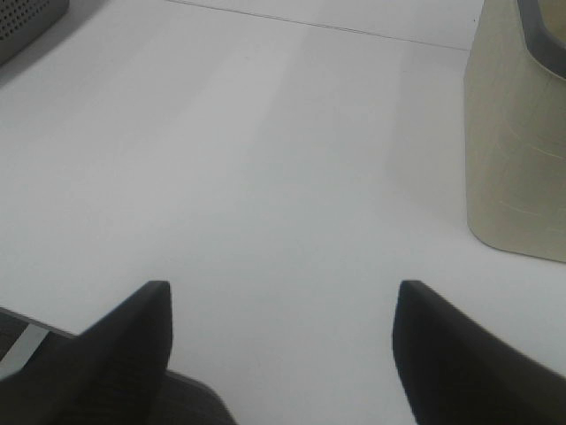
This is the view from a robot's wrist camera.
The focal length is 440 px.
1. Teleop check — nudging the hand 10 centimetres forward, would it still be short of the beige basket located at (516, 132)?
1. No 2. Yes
2
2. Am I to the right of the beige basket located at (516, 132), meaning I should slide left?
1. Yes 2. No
2
